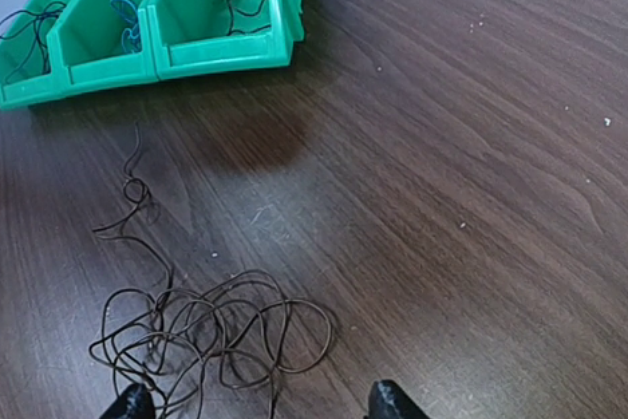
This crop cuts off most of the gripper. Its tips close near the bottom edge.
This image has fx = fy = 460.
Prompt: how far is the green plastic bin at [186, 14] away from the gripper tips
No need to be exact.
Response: 39 centimeters

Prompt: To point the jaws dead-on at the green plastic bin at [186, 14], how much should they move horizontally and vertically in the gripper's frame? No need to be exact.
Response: 7 centimeters left / 5 centimeters up

